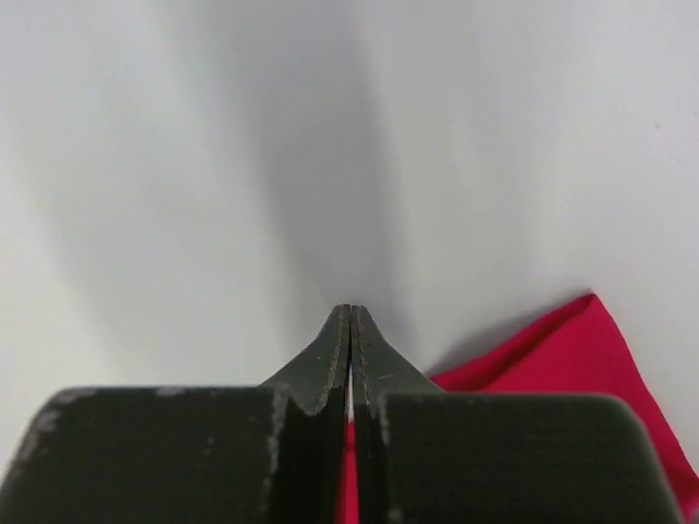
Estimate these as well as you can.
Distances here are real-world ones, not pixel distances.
The vector from pixel column 130, row 292 to pixel column 189, row 284 has a length of 2.6 centimeters.
The range from the camera to pixel column 429, row 345 is 15.3 centimeters.
The camera depth at pixel column 189, row 284 is 16.4 centimeters.
Between pixel column 399, row 259 and pixel column 10, row 391, the nearer to the camera turns out to be pixel column 399, row 259.
Pixel column 130, row 292 appears at a camera distance of 16.8 centimeters.
In camera coordinates, pixel column 3, row 116 has a depth of 16.0 centimeters.
The distance from the camera to pixel column 641, row 81 comes out to 12.8 centimeters.
